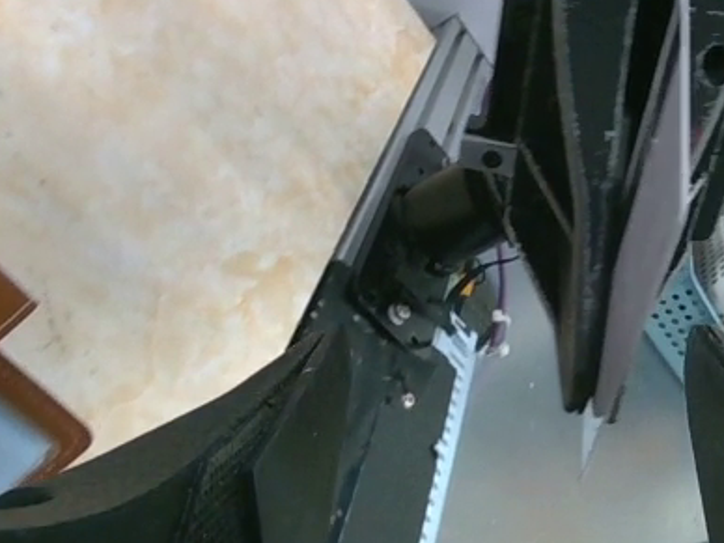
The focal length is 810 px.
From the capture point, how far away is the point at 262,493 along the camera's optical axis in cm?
10.2

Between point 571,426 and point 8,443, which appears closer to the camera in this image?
point 8,443

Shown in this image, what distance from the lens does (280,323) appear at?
0.435 meters

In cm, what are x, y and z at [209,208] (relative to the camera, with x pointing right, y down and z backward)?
(-7.4, -3.2, -42.7)

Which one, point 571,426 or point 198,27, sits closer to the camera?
point 198,27

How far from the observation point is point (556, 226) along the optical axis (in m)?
0.203

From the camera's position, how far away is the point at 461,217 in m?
0.505

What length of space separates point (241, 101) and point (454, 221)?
0.475ft

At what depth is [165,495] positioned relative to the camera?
0.259 ft

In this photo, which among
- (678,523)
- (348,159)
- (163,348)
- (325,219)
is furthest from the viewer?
(678,523)

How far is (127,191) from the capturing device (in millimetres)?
390

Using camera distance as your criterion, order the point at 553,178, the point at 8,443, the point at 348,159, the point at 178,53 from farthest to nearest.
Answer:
the point at 348,159, the point at 178,53, the point at 8,443, the point at 553,178

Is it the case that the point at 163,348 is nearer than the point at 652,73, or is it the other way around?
the point at 652,73

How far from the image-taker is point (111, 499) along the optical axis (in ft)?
0.253

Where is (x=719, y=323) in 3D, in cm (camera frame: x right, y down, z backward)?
(37.2, 5.6, -79.5)

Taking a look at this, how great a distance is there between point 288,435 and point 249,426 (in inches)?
0.50

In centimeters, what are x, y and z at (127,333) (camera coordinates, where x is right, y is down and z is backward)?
(-9.5, 2.5, -36.1)

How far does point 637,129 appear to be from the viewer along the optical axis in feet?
0.554

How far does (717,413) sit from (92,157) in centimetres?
32.4

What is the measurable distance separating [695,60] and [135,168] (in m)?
0.292

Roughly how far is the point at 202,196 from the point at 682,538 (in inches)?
21.90

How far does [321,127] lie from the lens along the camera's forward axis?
0.532m

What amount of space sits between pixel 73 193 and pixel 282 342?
0.405ft
